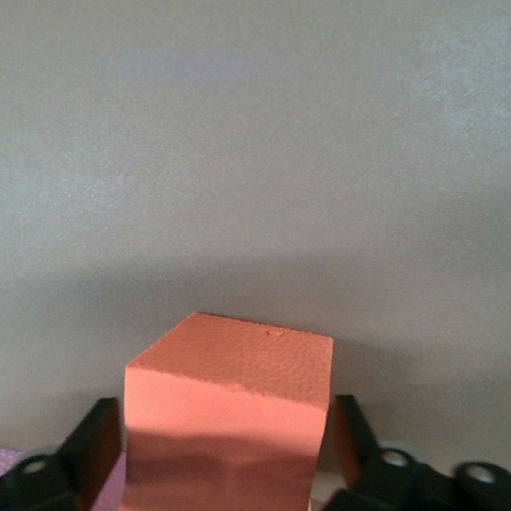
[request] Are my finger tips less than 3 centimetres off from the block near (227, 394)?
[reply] no
